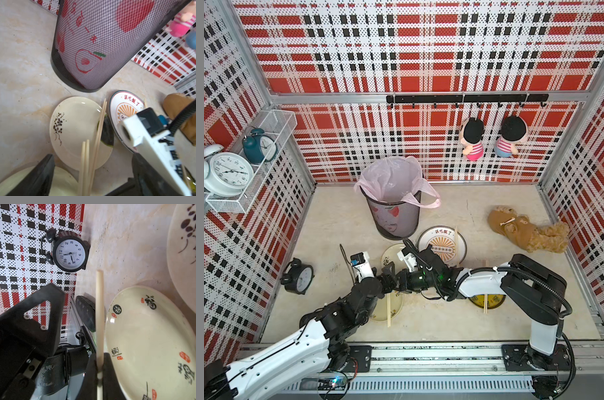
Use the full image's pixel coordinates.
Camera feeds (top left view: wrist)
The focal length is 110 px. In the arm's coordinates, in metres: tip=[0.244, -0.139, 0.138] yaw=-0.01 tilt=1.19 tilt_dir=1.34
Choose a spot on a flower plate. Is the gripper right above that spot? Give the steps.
Flower plate: at (69, 129)
Where the gripper would land: (57, 172)
Offset right in the picture ≈ 0.016 m
Offset up in the picture ≈ 0.075 m
Picture right, in the arm's axes = (cos(yaw), sin(yaw)) = (cos(-0.01), sin(-0.01)) = (1.000, -0.010)
Picture up, in the arm's axes = (-sin(yaw), cos(yaw)) = (0.010, 1.000)
Move = offset right * picture right + offset up * picture up = 0.016 * (1.000, -0.010) + 0.075 * (0.010, 1.000) = (0.017, 0.075) m
Target = tip + move = (0.244, -0.139) + (0.017, 0.075) = (0.261, -0.064) m
Distance to move = sqrt(0.017^2 + 0.075^2) = 0.077 m
Lined up (within 0.02 m)? 0.077 >= 0.02, so no
